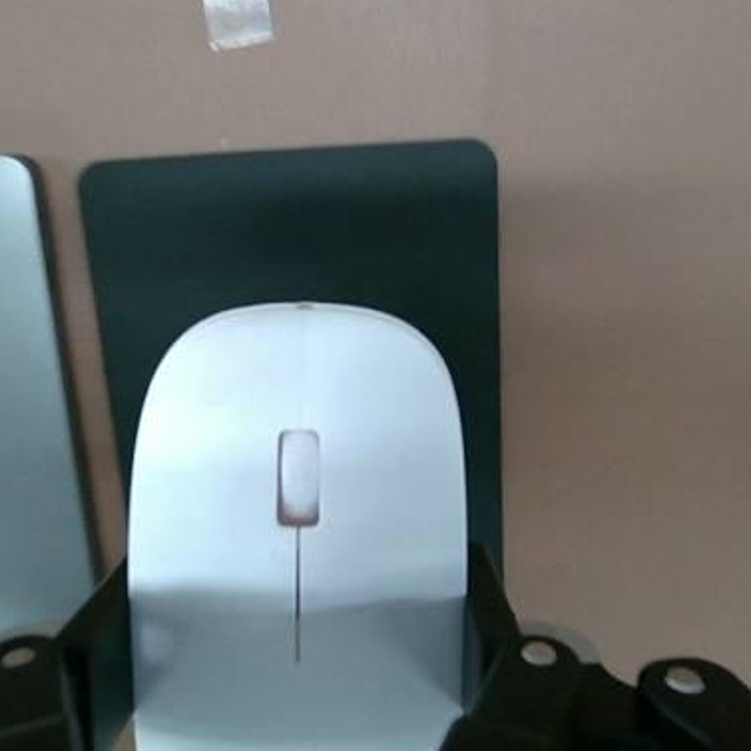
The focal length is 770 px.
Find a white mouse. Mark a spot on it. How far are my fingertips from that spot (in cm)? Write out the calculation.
Where the fingertips would meet: at (306, 579), depth ≈ 16.4 cm
White mouse: at (297, 532), depth ≈ 12.7 cm
Ahead = object depth − fingertip depth = 12.7 − 16.4 = -3.7 cm
Right of the fingertips ≈ 0.1 cm
Down from the fingertips ≈ -2.2 cm
Distance = √(ahead² + right² + down²) = √((-3.7)² + 0.1² + (-2.2)²) = 4.3 cm
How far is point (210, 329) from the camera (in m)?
0.132
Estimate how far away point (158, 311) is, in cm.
31.0
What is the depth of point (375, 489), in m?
0.128
